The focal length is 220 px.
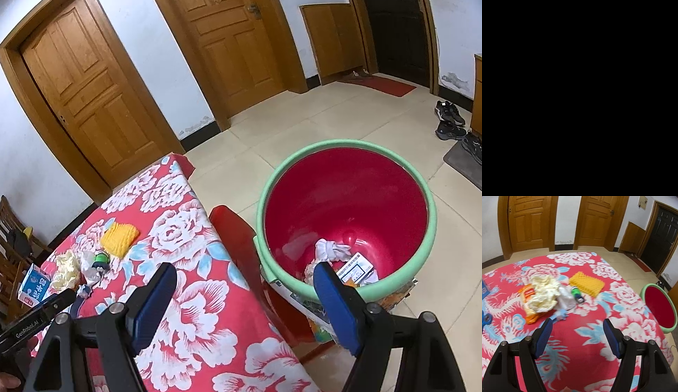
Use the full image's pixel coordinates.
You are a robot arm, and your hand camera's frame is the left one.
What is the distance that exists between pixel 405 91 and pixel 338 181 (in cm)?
197.3

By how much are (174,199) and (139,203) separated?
0.339 ft

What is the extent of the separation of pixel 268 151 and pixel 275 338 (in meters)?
1.296

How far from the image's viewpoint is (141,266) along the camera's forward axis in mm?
262

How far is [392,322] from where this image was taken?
0.054 meters

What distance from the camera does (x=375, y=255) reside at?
38.0 cm

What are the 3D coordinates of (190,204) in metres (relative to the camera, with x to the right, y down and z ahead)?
(-0.076, 0.013, 0.318)

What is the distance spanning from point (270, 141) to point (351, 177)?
1.149 meters

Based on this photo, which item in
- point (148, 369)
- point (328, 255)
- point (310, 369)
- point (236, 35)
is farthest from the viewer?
point (236, 35)

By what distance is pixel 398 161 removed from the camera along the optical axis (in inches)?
9.50

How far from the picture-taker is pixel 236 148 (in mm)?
1536

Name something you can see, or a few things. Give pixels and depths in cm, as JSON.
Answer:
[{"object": "trash", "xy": [331, 250], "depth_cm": 41.5}]

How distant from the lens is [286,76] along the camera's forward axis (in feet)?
6.294

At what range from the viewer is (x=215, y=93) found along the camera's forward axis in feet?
5.389

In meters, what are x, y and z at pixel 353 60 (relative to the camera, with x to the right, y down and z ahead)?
(1.236, -1.539, 1.797)

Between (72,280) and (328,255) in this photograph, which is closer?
(72,280)

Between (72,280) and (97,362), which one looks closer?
(97,362)

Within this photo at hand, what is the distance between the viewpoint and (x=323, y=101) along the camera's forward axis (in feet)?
5.326
